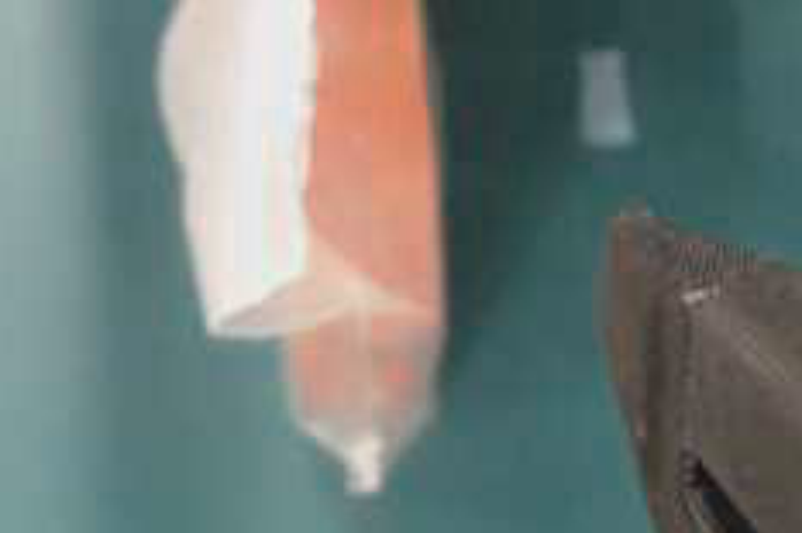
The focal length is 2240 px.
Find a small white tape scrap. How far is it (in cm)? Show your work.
Location: (614, 94)
Opposite edges: (607, 49), (607, 149)
Size in pixels = 149 - 49 = 100 px
Physical size ≈ 2.0 cm
Distance = focal length * physical size / size in pixels = 2240 * 2.0 / 100 = 44.8 cm
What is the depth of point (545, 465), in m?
0.405
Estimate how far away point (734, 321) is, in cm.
11.9
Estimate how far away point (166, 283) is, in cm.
41.8
